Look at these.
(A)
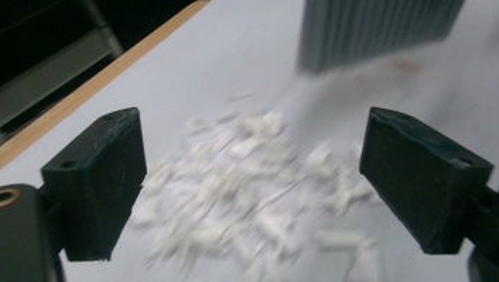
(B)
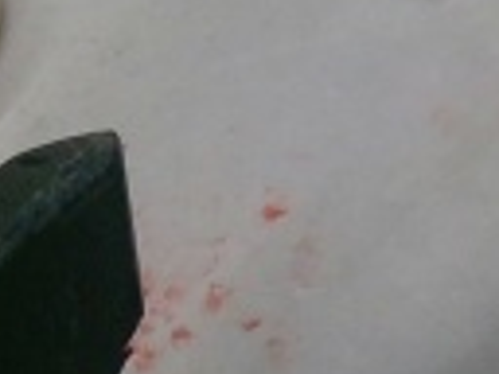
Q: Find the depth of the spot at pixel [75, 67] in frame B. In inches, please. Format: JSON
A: {"estimate_in": 8}
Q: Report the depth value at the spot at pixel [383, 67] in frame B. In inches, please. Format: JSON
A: {"estimate_in": 6}
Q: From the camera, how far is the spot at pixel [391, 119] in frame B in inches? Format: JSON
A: {"estimate_in": 6}
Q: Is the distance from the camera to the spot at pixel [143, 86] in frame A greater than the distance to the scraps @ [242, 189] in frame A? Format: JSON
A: {"estimate": true}
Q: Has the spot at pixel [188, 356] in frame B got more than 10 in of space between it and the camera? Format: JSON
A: {"estimate": false}
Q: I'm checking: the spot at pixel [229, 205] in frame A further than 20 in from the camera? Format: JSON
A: {"estimate": false}
